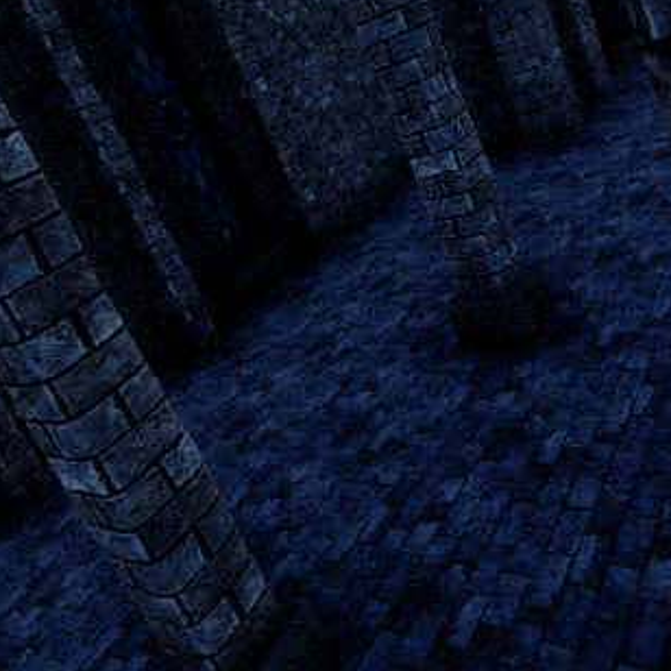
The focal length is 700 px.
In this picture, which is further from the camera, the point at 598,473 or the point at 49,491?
the point at 49,491

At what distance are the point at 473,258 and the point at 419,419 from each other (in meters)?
1.51

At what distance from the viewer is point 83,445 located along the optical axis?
313 cm

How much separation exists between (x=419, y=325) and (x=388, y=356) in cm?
60

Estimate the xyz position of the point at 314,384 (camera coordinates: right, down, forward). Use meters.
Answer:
(-0.23, 0.47, 7.50)

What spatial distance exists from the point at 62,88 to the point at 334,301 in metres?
4.43

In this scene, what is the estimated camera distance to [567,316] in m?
6.64

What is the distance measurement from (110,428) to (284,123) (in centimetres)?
889

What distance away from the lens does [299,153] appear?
37.4ft

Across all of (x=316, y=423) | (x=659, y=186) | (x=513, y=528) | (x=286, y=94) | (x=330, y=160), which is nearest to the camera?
(x=513, y=528)

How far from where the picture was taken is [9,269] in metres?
2.85

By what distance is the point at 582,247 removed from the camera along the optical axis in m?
7.84

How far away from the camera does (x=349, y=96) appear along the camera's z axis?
41.0 feet

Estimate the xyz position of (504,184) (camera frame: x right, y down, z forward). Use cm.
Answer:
(269, -249, 1109)

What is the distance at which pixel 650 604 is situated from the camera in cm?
381

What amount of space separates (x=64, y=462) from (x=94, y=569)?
10.5 feet

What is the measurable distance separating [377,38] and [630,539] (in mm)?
4077

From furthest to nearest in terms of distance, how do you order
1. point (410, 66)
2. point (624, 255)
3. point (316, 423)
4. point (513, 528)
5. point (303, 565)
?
point (624, 255), point (316, 423), point (410, 66), point (303, 565), point (513, 528)

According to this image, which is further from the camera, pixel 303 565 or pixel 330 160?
pixel 330 160

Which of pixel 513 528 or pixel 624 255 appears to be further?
pixel 624 255

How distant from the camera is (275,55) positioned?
11.1 metres

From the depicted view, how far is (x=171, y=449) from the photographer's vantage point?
343cm

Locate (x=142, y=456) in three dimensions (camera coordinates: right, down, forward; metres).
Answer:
(-0.91, 0.54, 3.30)
